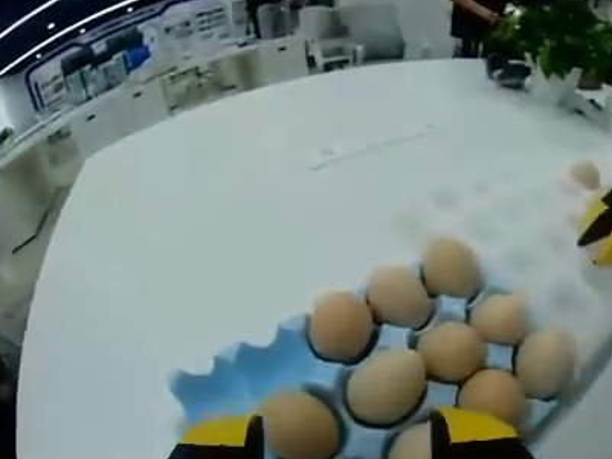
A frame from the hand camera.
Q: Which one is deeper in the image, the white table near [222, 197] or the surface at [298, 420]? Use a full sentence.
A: Comparing the white table near [222, 197] and the surface at [298, 420], the more distant object is the white table near [222, 197].
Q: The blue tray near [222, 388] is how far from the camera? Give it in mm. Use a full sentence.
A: From the viewpoint of this photo, the blue tray near [222, 388] is 191 millimeters away.
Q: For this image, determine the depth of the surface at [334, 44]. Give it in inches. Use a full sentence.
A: From where the picture was taken, the surface at [334, 44] is about 98.2 inches away.
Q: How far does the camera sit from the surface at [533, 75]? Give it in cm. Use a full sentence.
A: In this image, the depth of the surface at [533, 75] is roughly 68.3 centimeters.
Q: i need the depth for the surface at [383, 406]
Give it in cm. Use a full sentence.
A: Seen from the camera, the surface at [383, 406] lies at a depth of 14.6 centimeters.
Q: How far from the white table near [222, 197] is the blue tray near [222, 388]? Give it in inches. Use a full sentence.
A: The actual distance between the blue tray near [222, 388] and the white table near [222, 197] is close to 11.4 inches.
